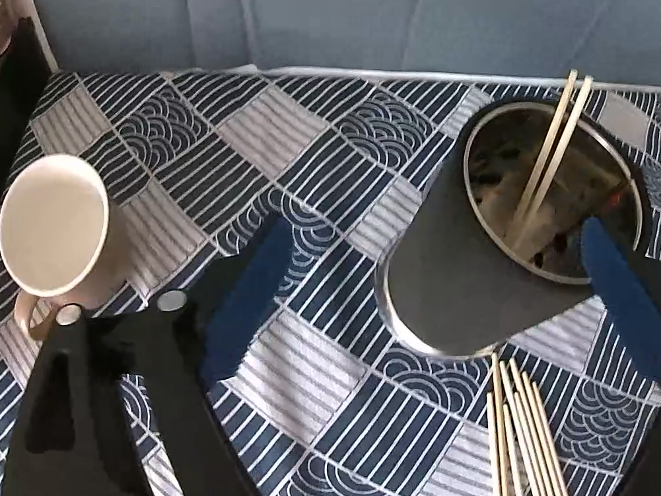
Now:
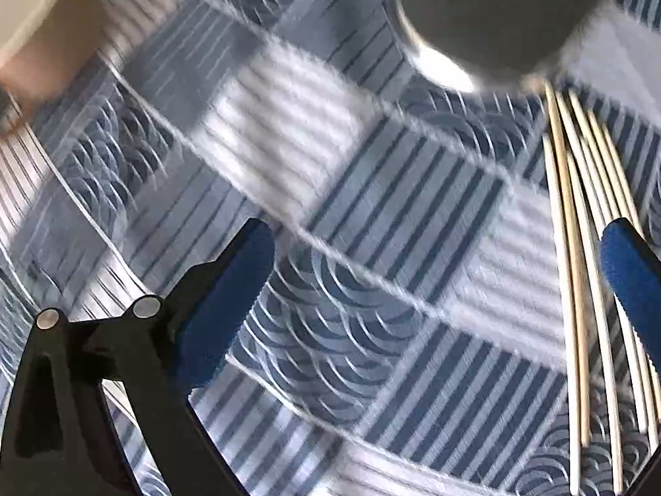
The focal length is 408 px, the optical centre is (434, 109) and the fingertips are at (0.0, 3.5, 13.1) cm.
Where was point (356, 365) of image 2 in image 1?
out of view
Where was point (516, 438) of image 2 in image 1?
out of view
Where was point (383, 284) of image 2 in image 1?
[371, 484]
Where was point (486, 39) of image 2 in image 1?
[451, 340]
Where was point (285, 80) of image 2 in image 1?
[297, 344]
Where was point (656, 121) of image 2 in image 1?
[576, 366]
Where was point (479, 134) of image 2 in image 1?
[440, 390]
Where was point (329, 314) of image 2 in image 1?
out of view
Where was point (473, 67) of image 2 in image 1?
[438, 346]
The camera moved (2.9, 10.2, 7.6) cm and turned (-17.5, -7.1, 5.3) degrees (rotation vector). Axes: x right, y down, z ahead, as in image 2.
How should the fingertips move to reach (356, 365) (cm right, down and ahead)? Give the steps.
In image 1: out of view, so can't triangulate
Depth ≈ 15.2 cm
Right of the camera ≈ -3.4 cm
Down from the camera ≈ 11.3 cm
From the fingertips = (right, down, depth) − fingertips = (-3.4, 11.3, 15.2) − (0.0, 3.5, 13.1) = (-3.4, 7.8, 2.1) cm
Between the fingers? no
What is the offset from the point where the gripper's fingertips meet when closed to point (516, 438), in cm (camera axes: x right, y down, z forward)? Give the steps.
In image 1: out of view, so can't triangulate
Depth ≈ 14.3 cm
Right of the camera ≈ 3.9 cm
Down from the camera ≈ 15.6 cm
From the fingertips = (right, down, depth) − fingertips = (3.9, 15.6, 14.3) − (0.0, 3.5, 13.1) = (3.9, 12.1, 1.2) cm
Between the fingers? no
